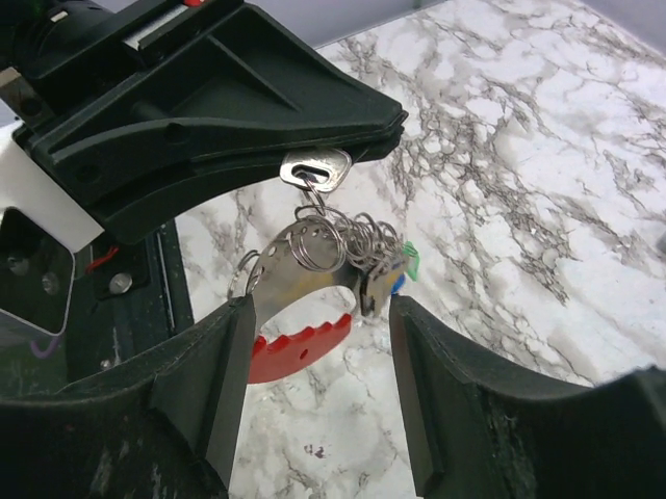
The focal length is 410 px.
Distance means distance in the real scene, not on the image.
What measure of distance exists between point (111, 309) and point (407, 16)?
656 millimetres

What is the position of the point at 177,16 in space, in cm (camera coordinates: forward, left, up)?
(15.2, 6.0, 8.9)

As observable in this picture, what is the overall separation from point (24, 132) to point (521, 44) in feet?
2.230

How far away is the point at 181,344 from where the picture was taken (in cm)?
9.6

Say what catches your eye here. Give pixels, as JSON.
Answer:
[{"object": "red curved band", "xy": [297, 349]}, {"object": "keyring", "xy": [297, 266]}]

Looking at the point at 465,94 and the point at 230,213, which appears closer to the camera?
the point at 230,213

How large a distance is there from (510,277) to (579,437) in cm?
43.5

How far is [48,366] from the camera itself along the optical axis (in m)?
0.473

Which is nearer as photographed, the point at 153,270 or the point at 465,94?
the point at 153,270

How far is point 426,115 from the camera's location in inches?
22.68

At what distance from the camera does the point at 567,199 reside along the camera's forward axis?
0.476 meters

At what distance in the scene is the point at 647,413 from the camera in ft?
0.100

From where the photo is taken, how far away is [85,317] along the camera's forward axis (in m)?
0.498

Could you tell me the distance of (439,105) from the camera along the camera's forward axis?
0.582 meters

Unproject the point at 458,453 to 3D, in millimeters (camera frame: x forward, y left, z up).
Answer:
(66, -20, -33)

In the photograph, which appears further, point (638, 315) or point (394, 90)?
point (394, 90)

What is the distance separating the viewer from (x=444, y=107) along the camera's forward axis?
579mm

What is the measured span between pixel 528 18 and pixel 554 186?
34.1cm
